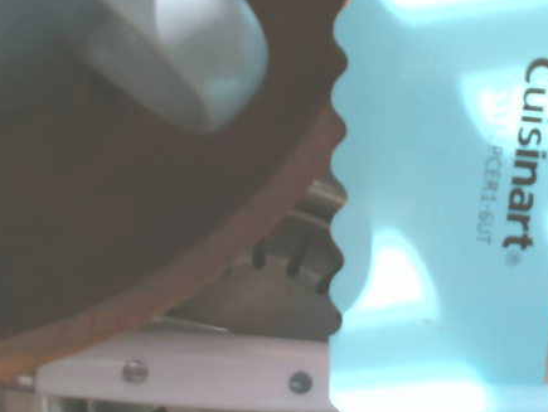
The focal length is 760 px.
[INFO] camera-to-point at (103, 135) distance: 159 mm
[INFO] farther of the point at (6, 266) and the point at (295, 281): The point at (295, 281)
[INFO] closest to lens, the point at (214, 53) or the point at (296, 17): The point at (214, 53)
